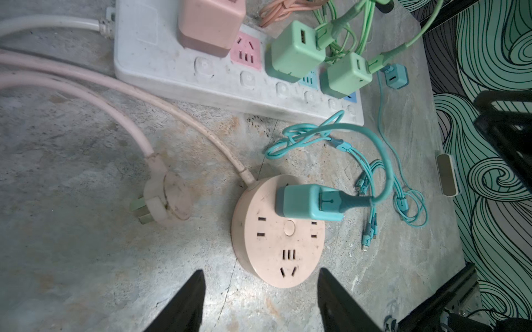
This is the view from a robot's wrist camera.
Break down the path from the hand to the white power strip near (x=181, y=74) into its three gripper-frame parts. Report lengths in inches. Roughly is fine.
Left 2 inches, then up 3 inches, then forward 4 inches.
